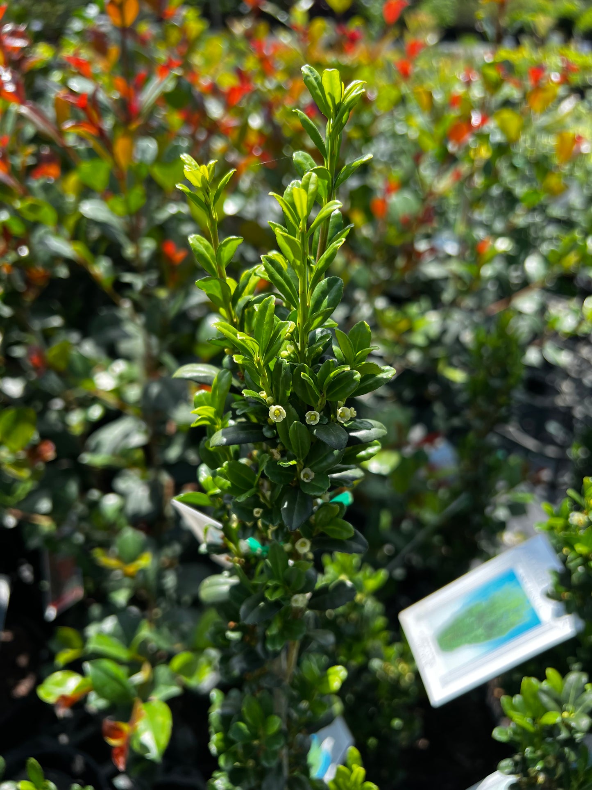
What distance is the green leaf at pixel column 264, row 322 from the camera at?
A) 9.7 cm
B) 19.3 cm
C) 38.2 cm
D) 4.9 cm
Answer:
C)
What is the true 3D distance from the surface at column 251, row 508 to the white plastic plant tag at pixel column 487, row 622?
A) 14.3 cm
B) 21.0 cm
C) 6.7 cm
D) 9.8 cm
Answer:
B)
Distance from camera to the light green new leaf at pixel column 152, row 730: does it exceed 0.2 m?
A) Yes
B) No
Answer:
A)
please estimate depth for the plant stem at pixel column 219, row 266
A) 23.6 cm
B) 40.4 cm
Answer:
B)
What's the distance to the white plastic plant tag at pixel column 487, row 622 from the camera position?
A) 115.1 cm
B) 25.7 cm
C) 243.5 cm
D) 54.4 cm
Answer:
D)
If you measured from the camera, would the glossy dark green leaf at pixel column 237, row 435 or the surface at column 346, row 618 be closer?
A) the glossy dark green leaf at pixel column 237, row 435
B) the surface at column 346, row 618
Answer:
A)
